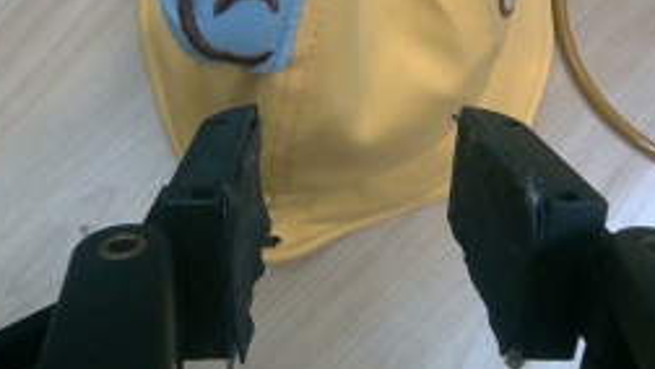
Operator: From this vantage point, how far off is the cap at (380, 19)?
A) 164 mm
B) 40 mm
C) 331 mm
D) 81 mm
Robot: A
Operator: Estimate, in the real 3D scene, the distance from the spot at pixel (120, 206) to the cap at (380, 19).
A) 299 mm
B) 143 mm
C) 625 mm
D) 68 mm
Robot: B
Operator: Which of these two is further from the camera: the spot at pixel (385, 126), the spot at pixel (1, 276)?
A) the spot at pixel (385, 126)
B) the spot at pixel (1, 276)
Robot: B
Operator: I'm wondering how far the spot at pixel (1, 276) is from the spot at pixel (131, 22).
A) 25 mm
B) 125 mm
C) 43 mm
D) 73 mm
Robot: B
Operator: Depth reading at the spot at pixel (562, 35)?
A) 115 mm
B) 170 mm
C) 371 mm
D) 251 mm
Robot: D
Operator: Please tell me whether the spot at pixel (120, 284) or the spot at pixel (344, 365) is farther from the camera.
A) the spot at pixel (344, 365)
B) the spot at pixel (120, 284)
Robot: A
Operator: Report the depth value at the spot at pixel (120, 206).
A) 169 mm
B) 118 mm
C) 242 mm
Robot: C
